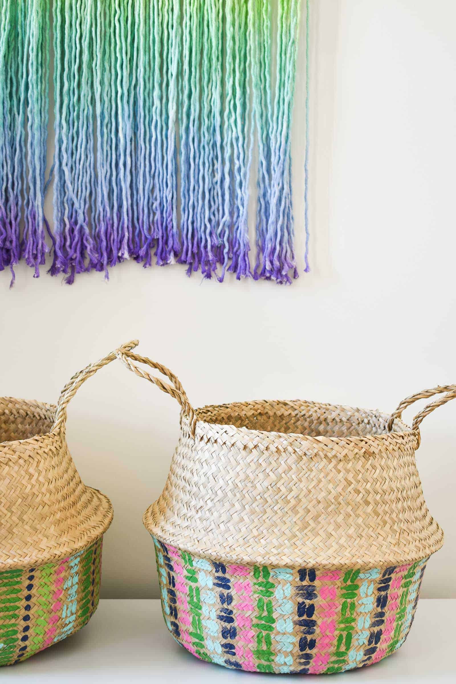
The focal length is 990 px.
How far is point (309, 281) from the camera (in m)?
1.350
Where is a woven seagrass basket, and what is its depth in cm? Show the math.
Pixel: (290, 531)
Edges: (120, 351), (396, 646)
Size in the image = sqrt((396 - 120)**2 + (646 - 351)**2) = 404 px
Real size ~ 44.0 cm
Depth = focal length * real size / size in the image = 990 * 44.0 / 404 = 107.8 cm
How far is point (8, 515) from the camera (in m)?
1.054
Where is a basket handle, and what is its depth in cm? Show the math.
Pixel: (81, 380)
Edges: (51, 431), (132, 340)
Size in the image = sqrt((132 - 51)**2 + (431 - 340)**2) = 122 px
Real size ~ 14.1 cm
Depth = focal length * real size / size in the image = 990 * 14.1 / 122 = 114.4 cm
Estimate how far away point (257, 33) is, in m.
1.291
